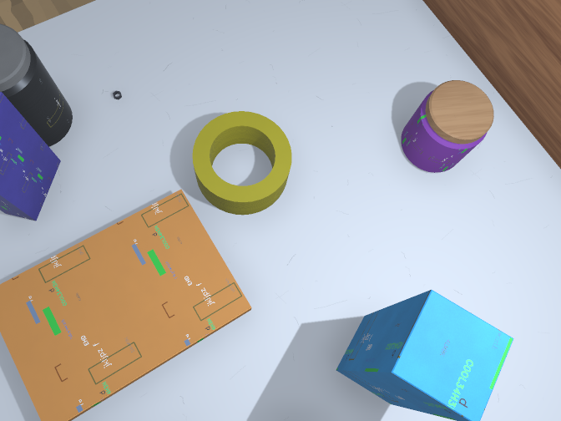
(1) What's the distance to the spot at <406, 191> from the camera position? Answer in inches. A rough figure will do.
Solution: 24 inches from the camera.
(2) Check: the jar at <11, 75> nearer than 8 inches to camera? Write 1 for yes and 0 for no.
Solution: 0
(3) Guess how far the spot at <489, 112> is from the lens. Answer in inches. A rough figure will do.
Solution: Around 22 inches.
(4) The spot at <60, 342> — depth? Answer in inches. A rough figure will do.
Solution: Looks like 20 inches.
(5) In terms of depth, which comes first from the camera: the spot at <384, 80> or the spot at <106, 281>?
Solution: That's the spot at <106, 281>.
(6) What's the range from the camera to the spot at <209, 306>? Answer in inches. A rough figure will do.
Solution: Estimated at 21 inches.
